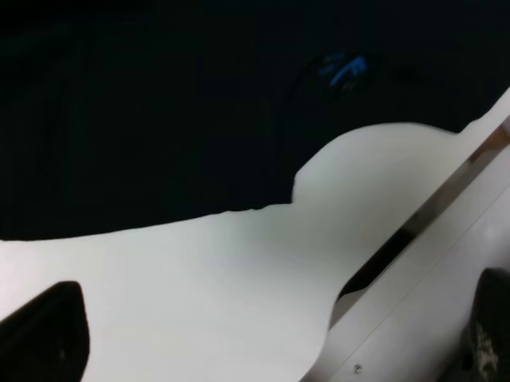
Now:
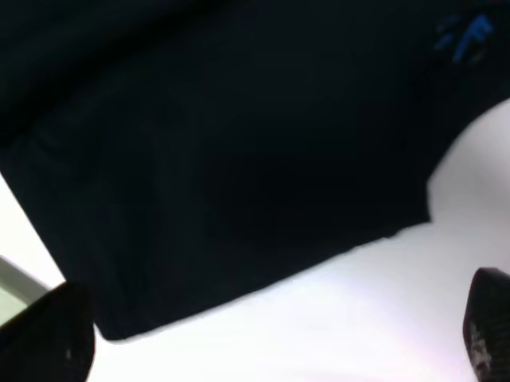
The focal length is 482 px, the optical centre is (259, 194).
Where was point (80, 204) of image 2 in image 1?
[11, 128]
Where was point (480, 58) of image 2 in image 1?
[355, 87]
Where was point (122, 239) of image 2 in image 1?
[40, 166]
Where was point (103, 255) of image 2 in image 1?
[21, 176]
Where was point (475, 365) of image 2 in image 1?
on the gripper
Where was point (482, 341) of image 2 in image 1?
on the gripper
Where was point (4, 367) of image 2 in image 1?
on the gripper
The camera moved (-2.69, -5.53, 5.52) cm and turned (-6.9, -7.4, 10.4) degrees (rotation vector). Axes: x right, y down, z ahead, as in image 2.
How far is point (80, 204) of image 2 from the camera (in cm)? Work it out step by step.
In image 1: (11, 128)
Lens distortion: small
Corrected for the turn = (11, 128) rotated by (6.9, 7.4, -10.4) degrees = (69, 112)
Shift in y = 112 - 204 = -92 px
Pixels from centre = 112 - 194 = -82 px
Depth = (focal length · move down - pixels from centre · move ahead) / shift = (482 · (-5.53) - (-82) · 5.52) / (-92) = (-2665.46 - (-452.64)) / (-92) = -2212.82 / (-92) = 24.1 cm
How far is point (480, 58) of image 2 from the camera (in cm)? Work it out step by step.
In image 1: (355, 87)
Lens distortion: small
Corrected for the turn = (355, 87) rotated by (6.9, 7.4, -10.4) degrees = (398, -3)
Shift in x = 398 - 480 = -82 px
Pixels from centre = 398 - 259 = 139 px
Depth = (focal length · move right - pixels from centre · move ahead) / shift = (482 · (-2.69) - 139 · 5.52) / (-82) = (-1296.58 - 767.28) / (-82) = -2063.86 / (-82) = 25.2 cm
